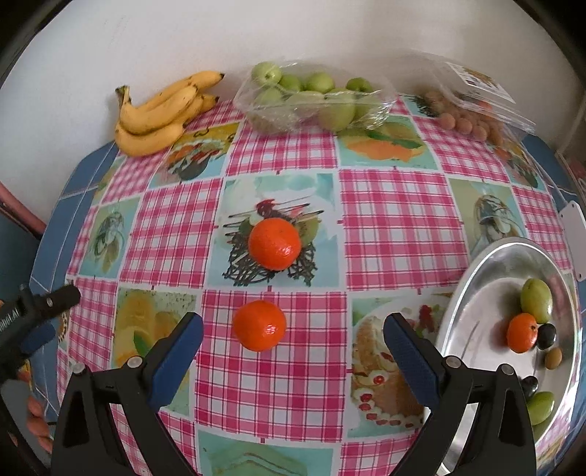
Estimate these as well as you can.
Operator: Checking: how far is the metal tray at 472,293 from my camera right now? Measure in cm. A rough figure will do. Number only.
Robot: 14
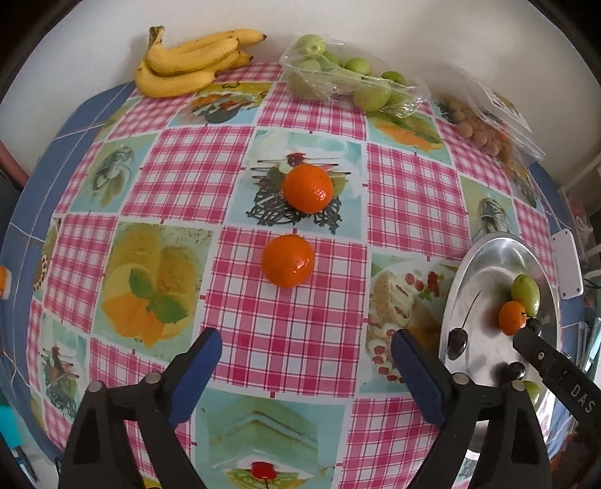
Operator: Checking: how far is the tablecloth at 293,339 from my camera right now? Measure in cm. A rough figure will do. Number only.
Robot: 16
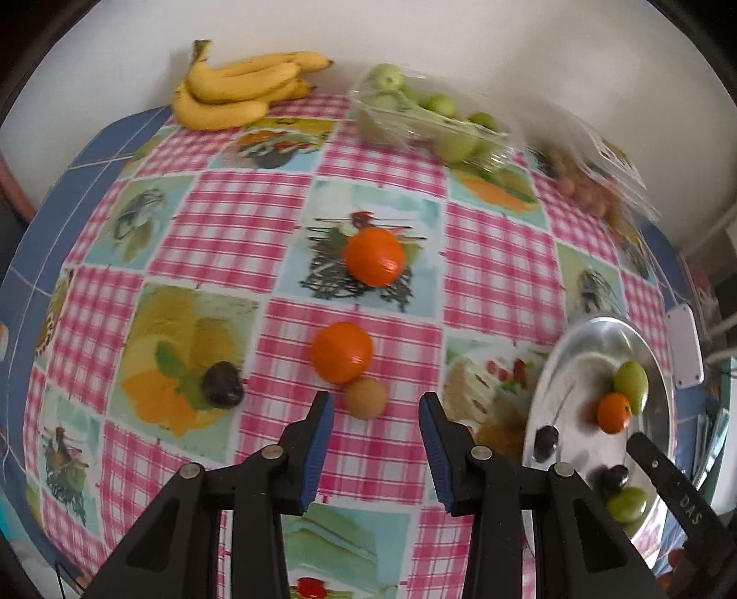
Operator: Checking: how far is the point at 488,299 from my camera right now? Measure in cm. A rough figure will do. Number only.
Robot: 21
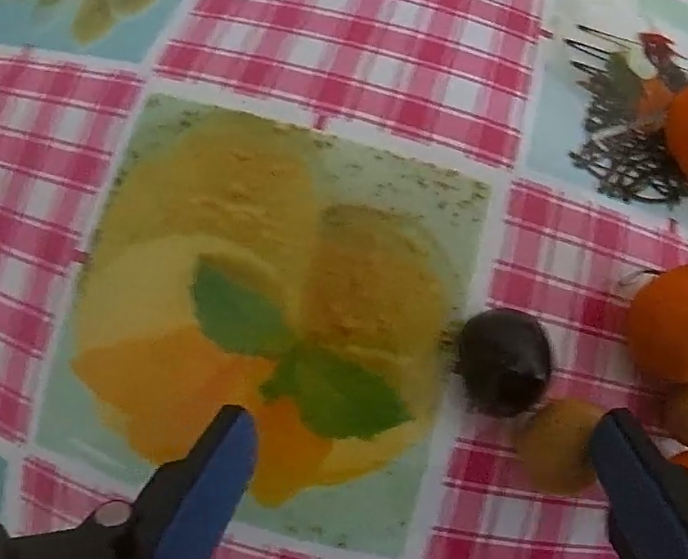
Operator: Checking: how far is the point at 90,190 from my camera right now? Measure in cm. A rough figure will do. Number only.
Robot: 14
